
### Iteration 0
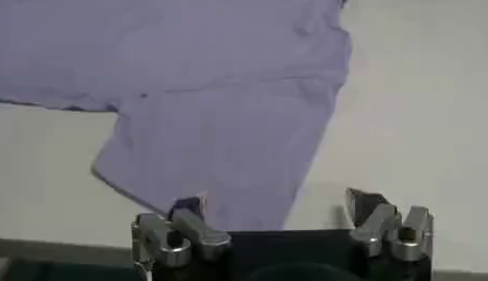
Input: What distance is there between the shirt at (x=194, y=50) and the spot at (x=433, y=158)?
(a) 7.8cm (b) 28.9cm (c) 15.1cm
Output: b
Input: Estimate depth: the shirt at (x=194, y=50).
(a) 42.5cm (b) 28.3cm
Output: a
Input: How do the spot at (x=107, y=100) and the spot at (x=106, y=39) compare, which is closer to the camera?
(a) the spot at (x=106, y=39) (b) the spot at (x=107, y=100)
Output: b
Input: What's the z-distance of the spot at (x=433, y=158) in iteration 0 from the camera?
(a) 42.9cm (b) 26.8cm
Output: b

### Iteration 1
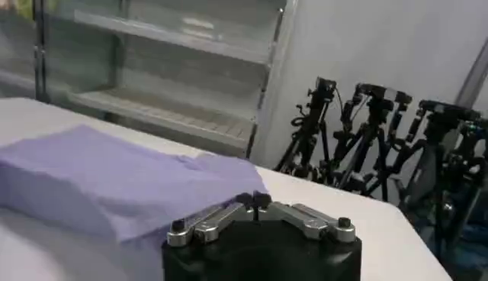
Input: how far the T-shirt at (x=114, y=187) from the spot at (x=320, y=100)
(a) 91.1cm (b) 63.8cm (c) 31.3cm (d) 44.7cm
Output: a
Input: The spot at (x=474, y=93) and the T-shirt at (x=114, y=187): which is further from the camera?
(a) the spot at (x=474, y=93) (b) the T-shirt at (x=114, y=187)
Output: a
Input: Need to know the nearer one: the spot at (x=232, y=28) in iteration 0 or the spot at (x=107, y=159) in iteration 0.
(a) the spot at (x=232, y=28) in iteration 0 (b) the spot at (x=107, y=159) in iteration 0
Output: b
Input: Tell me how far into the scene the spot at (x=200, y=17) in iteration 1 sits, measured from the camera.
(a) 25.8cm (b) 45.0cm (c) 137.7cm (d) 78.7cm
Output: c
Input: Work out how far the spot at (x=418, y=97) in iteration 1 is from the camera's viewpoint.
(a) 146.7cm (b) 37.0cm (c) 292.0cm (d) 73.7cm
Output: a
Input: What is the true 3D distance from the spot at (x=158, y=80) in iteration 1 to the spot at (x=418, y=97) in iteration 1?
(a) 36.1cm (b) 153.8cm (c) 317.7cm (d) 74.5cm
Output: b
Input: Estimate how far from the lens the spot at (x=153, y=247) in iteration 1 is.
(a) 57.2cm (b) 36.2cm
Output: b
